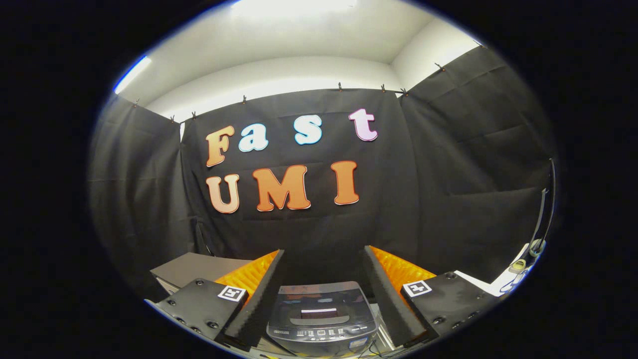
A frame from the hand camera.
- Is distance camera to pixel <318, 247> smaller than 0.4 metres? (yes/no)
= No.
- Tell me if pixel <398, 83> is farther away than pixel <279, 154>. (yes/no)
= Yes.
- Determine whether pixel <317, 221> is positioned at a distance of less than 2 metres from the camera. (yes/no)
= Yes.
